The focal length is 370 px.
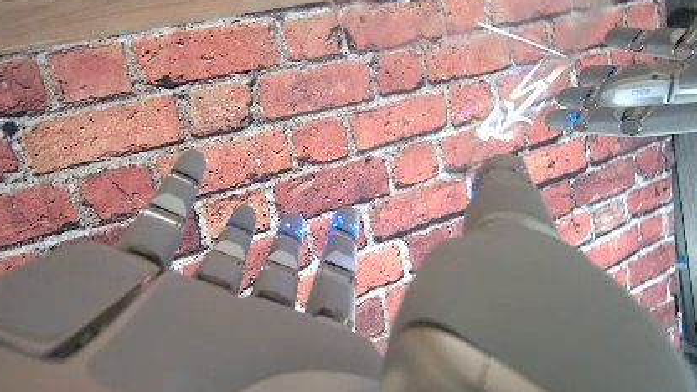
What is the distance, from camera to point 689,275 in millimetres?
1929

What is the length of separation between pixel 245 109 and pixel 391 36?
25.9 cm

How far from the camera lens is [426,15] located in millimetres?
632

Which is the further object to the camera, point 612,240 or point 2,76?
point 612,240

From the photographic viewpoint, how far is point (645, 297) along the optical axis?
2.990ft

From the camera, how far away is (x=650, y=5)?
865 mm

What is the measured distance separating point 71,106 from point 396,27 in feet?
1.557

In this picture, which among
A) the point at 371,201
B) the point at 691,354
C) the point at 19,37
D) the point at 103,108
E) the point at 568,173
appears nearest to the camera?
the point at 19,37

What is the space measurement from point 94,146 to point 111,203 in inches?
2.72

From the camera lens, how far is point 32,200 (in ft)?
1.346

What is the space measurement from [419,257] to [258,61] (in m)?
0.387

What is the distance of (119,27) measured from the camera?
16.64 inches

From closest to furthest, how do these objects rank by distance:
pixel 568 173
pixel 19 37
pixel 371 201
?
pixel 19 37 → pixel 371 201 → pixel 568 173

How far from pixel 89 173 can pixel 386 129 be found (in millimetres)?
426

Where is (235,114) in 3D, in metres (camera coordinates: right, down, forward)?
(-0.159, -0.104, 0.505)

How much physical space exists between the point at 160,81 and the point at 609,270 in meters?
0.919

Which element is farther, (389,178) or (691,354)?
(691,354)

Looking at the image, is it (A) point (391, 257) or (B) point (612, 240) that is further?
(B) point (612, 240)

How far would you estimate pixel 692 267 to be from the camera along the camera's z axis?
1.910 metres

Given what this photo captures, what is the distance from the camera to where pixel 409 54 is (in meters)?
0.621

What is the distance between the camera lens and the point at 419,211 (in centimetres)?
64.0

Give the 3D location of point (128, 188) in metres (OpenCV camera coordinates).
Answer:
(-0.287, -0.009, 0.453)

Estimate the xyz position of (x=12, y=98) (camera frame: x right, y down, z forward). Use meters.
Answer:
(-0.399, -0.108, 0.399)
